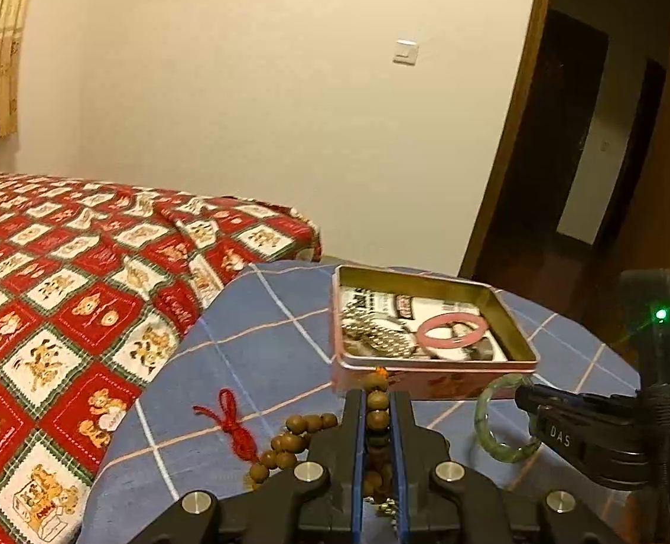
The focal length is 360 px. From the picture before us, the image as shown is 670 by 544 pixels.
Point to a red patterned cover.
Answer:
[16,312]

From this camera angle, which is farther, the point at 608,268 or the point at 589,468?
the point at 608,268

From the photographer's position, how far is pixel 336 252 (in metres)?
1.673

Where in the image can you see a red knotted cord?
(230, 421)

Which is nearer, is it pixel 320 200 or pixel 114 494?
pixel 114 494

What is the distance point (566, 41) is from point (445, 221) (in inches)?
91.94

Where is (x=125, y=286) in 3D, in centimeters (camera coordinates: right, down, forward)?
(-25.1, 1.2, 38.3)

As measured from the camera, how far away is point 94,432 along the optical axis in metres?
0.232

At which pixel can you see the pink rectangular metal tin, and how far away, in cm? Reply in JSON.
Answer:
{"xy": [429, 371], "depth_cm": 29.3}

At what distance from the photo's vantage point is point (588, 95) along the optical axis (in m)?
2.259

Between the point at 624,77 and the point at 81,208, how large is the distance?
366.6 centimetres

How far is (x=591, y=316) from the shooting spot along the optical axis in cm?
161.1

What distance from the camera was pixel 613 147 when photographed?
236.8 cm

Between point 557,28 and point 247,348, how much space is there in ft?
10.974

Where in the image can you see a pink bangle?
(452, 328)

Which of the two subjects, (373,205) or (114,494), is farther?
(373,205)

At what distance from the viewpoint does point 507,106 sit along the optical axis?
47.66 inches

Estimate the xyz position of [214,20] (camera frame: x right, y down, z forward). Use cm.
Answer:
(-57.8, -115.6, 131.0)

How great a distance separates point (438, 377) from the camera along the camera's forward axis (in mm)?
298

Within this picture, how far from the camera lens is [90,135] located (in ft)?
5.484

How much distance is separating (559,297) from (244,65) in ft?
7.236

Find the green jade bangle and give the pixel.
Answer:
(499, 419)
